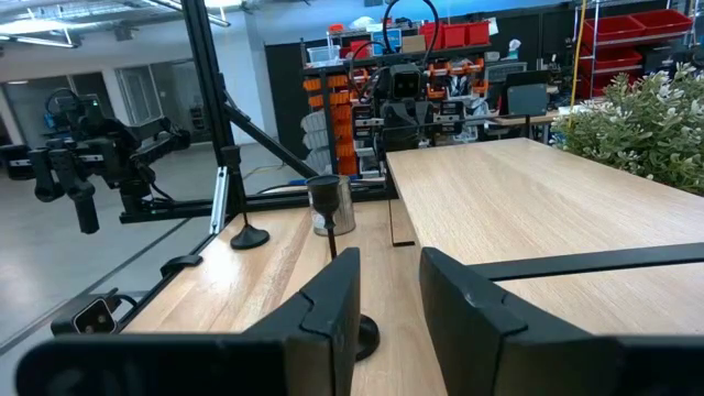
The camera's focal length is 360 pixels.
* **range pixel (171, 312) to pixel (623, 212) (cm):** 47.7
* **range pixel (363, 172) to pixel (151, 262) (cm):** 176.6
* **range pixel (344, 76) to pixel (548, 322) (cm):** 262.4
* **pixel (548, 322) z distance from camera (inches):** 2.4
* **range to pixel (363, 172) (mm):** 2518
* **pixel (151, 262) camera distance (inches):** 106.9
